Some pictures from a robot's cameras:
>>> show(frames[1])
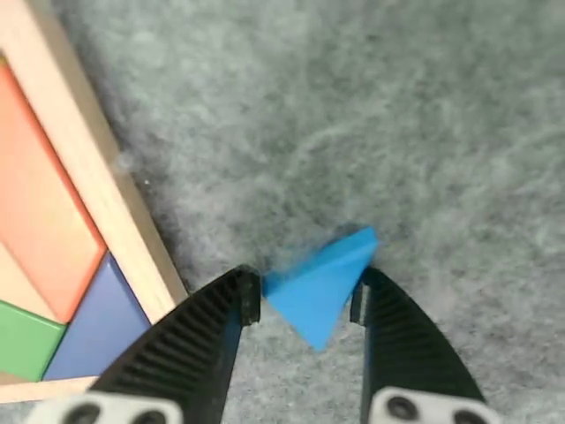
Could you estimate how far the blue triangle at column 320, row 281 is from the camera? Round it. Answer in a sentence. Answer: The camera is 11 cm from the blue triangle at column 320, row 281.
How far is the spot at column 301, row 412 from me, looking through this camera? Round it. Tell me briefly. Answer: 16 cm.
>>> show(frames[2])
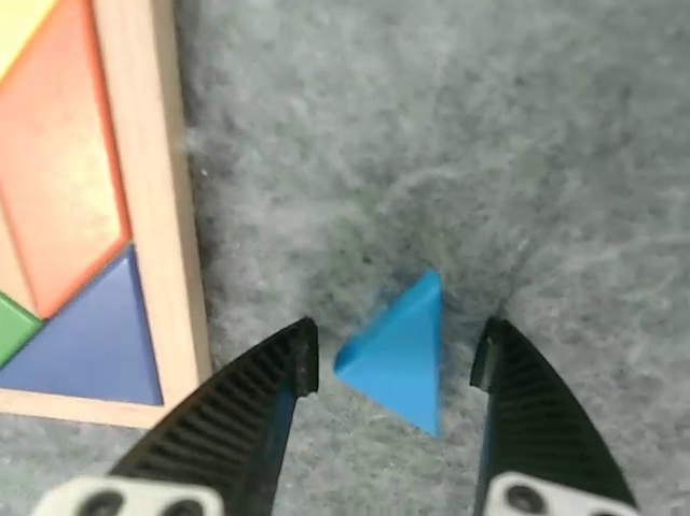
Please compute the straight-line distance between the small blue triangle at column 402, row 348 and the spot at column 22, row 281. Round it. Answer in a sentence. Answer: That's roughly 9 cm.
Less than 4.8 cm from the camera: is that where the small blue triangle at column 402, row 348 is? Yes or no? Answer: no
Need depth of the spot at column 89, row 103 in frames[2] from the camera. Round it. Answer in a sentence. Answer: Its depth is about 9 cm.
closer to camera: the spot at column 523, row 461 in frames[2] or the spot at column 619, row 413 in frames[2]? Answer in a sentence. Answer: The closer one is the spot at column 523, row 461 in frames[2].
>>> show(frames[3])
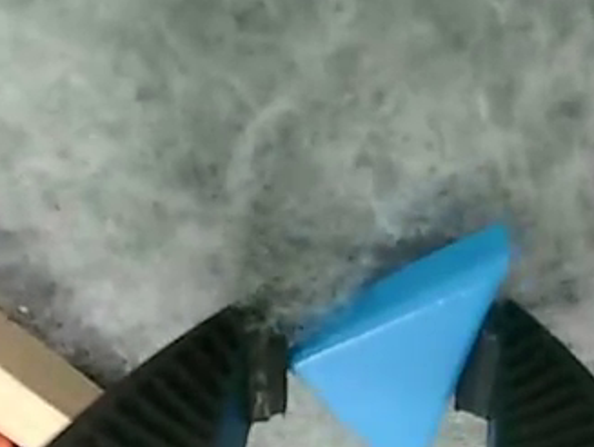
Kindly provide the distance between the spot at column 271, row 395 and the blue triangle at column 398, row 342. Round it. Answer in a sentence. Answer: I get 2 cm.
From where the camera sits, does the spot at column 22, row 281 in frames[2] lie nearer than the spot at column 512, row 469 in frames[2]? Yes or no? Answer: no
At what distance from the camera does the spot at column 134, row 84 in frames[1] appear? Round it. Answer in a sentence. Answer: Its depth is about 9 cm.
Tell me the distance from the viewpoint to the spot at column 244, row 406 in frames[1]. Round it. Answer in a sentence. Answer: The depth is 16 cm.
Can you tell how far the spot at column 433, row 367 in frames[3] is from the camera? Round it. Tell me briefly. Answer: Depth: 11 cm.
